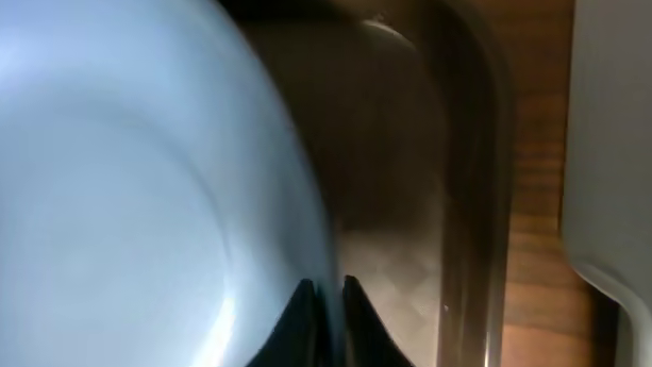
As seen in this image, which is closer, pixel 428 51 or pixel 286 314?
pixel 286 314

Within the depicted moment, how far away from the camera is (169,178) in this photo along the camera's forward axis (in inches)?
4.73

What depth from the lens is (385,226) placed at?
0.386ft

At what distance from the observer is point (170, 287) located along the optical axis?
0.123 metres

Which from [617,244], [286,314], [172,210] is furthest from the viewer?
[172,210]

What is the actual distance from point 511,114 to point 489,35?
25mm

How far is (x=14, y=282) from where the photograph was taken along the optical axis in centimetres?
12.7

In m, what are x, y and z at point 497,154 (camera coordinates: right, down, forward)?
(0.055, -0.009, 0.110)

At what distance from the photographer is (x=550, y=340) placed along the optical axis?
11.5 centimetres

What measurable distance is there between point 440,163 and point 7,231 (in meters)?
0.158

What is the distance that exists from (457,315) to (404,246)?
3.0 centimetres

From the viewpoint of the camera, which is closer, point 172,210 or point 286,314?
point 286,314

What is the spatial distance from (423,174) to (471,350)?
0.206 feet

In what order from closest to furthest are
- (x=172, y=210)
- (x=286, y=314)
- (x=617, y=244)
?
(x=286, y=314)
(x=617, y=244)
(x=172, y=210)

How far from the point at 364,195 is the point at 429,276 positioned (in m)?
0.035

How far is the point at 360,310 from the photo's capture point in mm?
73

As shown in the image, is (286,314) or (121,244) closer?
(286,314)

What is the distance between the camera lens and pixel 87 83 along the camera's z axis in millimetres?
120

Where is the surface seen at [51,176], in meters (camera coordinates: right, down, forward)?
(-0.100, -0.003, 0.123)

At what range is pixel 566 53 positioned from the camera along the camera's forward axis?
0.342ft

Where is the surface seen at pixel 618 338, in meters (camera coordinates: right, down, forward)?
(0.094, 0.050, 0.111)

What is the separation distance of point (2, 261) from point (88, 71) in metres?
0.078

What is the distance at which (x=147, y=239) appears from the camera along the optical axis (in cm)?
12.2
